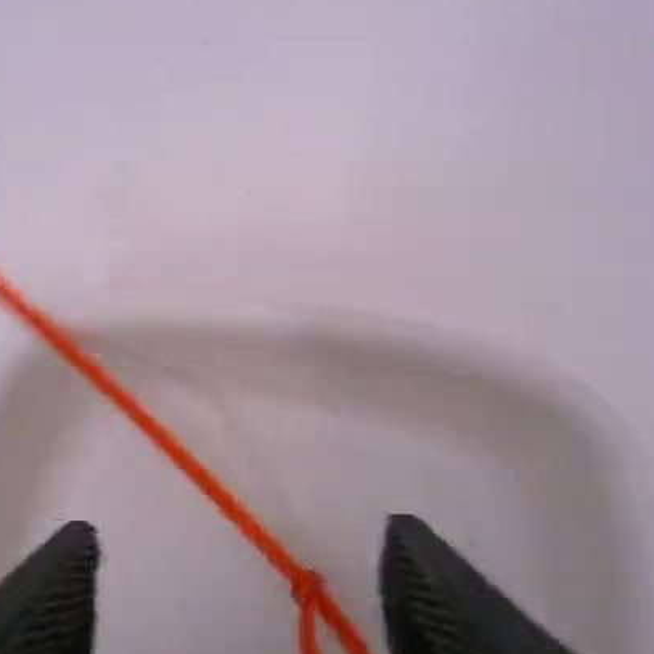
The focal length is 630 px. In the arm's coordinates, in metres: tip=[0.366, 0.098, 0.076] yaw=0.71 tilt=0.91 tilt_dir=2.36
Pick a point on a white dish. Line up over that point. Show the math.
White dish: at (601, 410)
Going straight down, the gripper lands at: (283, 590)
Error right in the image ~ 0.105 m
Error up in the image ~ 0.053 m
Image right, in the arm's axes = (cos(yaw), sin(yaw)) = (cos(0.71), sin(0.71)) = (0.758, 0.652)
Image up, in the arm's axes = (-sin(yaw), cos(yaw)) = (-0.652, 0.758)
Move = error right * image right + error up * image up = 0.105 * (0.758, 0.652) + 0.053 * (-0.652, 0.758) = (0.045, 0.109) m
Target = tip + move = (0.366, 0.098) + (0.045, 0.109) = (0.411, 0.207) m
Distance to move = sqrt(0.045**2 + 0.109**2) = 0.118 m
Already lined up (within 0.02 m)? 0.118 >= 0.02, so no
